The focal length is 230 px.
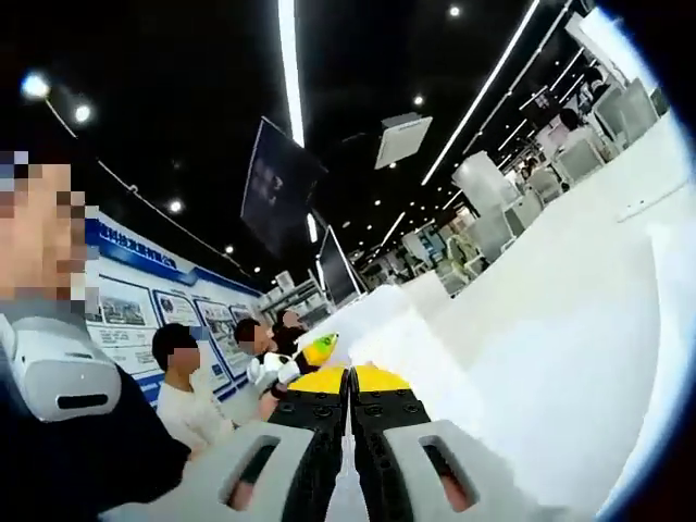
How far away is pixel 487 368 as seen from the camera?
0.193 meters

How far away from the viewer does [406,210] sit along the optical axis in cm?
519.4

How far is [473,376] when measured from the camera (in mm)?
198

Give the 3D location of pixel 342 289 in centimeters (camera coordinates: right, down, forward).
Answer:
(-2.3, 9.1, 80.6)

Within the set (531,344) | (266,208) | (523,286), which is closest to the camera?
(531,344)

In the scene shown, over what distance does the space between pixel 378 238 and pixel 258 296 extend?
321.8 cm

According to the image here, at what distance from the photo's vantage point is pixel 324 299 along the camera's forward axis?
498.1cm

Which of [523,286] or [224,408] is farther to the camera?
[224,408]

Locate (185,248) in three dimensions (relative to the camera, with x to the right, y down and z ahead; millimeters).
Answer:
(-2364, -227, 2702)

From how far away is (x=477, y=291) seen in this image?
1.559 ft

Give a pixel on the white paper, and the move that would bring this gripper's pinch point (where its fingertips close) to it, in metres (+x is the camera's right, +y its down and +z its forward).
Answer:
(522, 325), offset (0.199, 0.019, 0.083)

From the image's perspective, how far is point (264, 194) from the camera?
0.882 meters

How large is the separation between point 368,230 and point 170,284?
4422 mm

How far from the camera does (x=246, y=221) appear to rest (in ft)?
3.610

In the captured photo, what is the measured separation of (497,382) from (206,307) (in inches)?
121.55

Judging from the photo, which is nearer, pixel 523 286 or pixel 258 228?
pixel 523 286

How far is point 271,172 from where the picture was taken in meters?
0.789

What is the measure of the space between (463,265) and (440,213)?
10.879 ft
